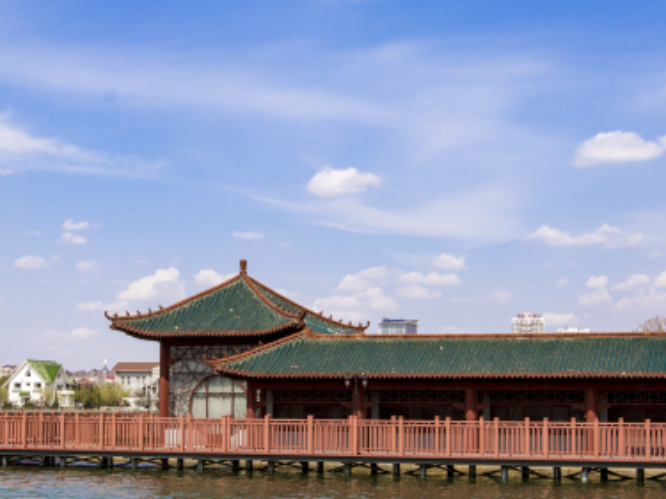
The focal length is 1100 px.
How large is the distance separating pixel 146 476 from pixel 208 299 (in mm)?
8283

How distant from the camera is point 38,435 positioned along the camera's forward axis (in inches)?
1433

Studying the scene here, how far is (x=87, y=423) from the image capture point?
35.8 meters

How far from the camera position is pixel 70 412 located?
37.2 m

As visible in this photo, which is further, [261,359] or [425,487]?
[261,359]

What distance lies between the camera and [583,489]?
2995cm

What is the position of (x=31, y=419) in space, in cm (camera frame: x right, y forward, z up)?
(-1032, 3673, -585)

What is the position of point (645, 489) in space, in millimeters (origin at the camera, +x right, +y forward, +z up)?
(8468, 29834, -6552)

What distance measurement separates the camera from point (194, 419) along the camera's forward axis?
3504cm

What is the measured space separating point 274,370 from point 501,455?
8.29 meters

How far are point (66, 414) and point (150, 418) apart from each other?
3172 millimetres

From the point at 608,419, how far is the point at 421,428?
247 inches

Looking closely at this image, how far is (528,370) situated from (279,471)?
8.70 m

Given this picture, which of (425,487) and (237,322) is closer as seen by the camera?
(425,487)

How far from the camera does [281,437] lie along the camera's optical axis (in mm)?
33889

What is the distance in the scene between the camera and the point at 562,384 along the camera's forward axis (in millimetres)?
33989

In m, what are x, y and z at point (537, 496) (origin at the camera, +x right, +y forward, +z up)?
(5.23, 28.09, -6.38)

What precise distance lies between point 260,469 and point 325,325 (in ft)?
28.9

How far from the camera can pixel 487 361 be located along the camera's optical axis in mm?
34466

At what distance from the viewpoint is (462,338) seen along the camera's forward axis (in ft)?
117
